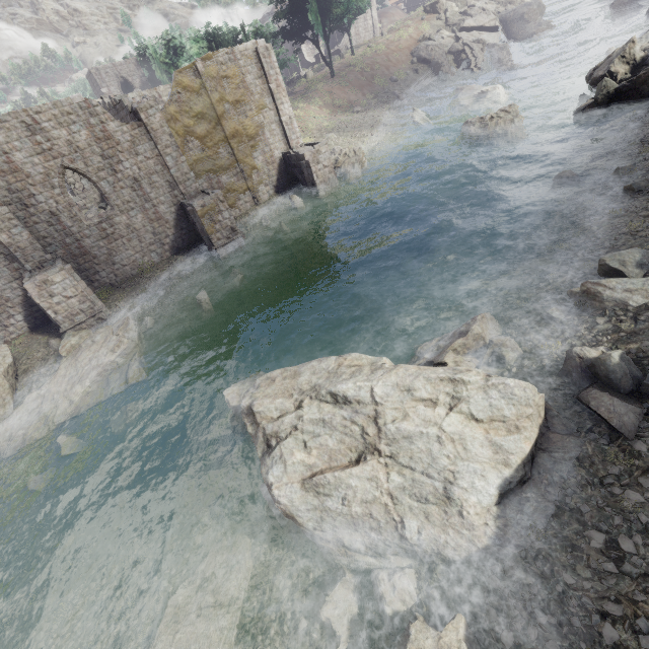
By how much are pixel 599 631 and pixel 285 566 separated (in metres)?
6.41

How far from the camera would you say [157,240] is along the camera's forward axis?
2248 centimetres

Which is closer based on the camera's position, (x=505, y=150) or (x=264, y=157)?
(x=505, y=150)

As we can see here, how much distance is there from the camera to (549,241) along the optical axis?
12883 millimetres

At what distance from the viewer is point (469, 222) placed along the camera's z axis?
17484 mm

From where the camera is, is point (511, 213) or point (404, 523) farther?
point (511, 213)

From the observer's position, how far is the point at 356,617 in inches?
269

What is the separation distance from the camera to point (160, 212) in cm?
2209

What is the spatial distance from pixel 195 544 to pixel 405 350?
925cm

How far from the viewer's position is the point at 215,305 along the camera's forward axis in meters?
18.8

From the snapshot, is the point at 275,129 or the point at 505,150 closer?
the point at 505,150

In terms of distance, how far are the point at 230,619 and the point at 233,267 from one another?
54.7 ft

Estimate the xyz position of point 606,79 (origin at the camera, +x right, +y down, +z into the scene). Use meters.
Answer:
(15.92, -13.81, 18.30)

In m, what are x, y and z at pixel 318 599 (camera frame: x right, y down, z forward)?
(-0.13, 6.21, 7.32)

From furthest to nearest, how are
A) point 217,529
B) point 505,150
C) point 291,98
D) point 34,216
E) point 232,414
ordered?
1. point 291,98
2. point 505,150
3. point 34,216
4. point 232,414
5. point 217,529

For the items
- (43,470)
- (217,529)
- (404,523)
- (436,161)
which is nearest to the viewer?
(404,523)

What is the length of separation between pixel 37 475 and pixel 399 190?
2488 cm

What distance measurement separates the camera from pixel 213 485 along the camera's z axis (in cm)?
1093

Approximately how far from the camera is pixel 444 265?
15.7m

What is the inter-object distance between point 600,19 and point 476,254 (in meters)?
47.9

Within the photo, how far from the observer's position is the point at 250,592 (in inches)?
322

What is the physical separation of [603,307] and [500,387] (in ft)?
16.3

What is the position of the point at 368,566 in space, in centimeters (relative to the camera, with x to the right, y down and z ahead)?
(100, 549, 736)
